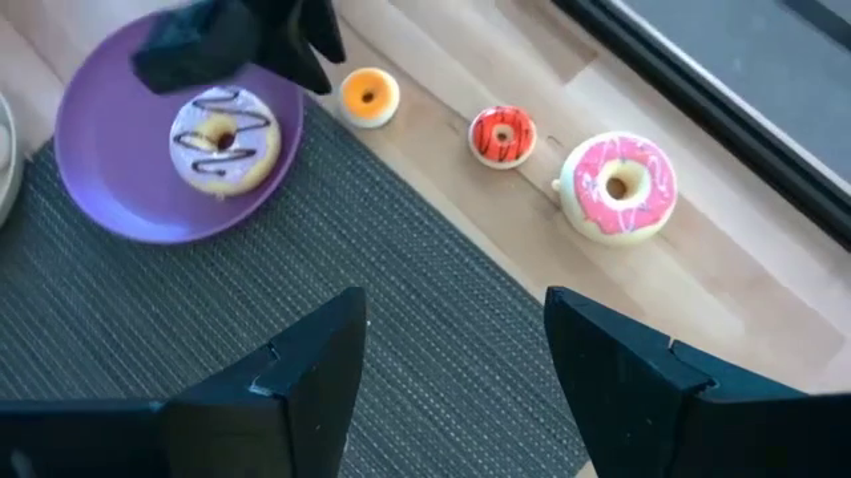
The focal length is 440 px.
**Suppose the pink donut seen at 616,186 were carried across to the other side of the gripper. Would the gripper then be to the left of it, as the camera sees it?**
no

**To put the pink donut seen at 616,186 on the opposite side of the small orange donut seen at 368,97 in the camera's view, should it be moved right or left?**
left

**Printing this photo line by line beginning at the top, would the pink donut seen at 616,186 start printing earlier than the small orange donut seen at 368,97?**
no

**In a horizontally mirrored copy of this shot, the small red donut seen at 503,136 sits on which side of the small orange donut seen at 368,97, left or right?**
left

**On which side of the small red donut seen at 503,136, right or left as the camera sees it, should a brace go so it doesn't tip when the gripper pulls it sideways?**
left

